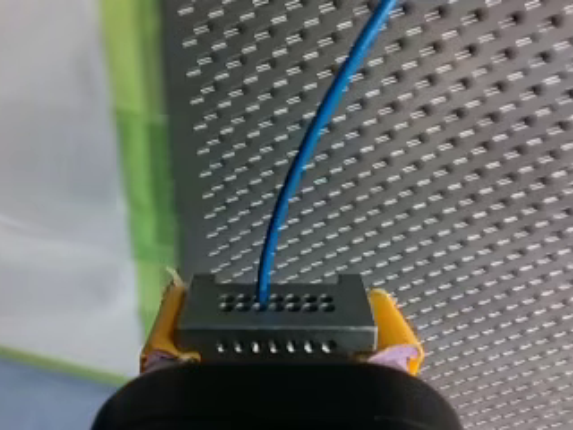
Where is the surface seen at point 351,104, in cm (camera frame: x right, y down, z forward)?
(4.2, -7.2, 35.5)

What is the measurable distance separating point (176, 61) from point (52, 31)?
9.2 centimetres

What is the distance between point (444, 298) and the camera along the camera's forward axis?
43.6 cm

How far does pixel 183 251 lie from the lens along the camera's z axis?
18.48 inches

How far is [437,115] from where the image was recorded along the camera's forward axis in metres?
0.346

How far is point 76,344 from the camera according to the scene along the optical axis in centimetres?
60.3

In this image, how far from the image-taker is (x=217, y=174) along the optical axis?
412mm

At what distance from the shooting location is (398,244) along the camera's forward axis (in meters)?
0.412

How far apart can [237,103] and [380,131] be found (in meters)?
0.099

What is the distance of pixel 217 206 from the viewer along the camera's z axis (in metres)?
0.431

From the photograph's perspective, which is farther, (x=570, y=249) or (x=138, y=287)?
(x=138, y=287)

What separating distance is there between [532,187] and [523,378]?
0.193 meters

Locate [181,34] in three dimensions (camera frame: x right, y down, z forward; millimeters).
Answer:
(-68, -117, 353)

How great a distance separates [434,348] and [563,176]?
0.189 metres

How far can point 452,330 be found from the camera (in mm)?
453

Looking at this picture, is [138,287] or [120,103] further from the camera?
[138,287]

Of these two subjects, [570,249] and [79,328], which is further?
[79,328]
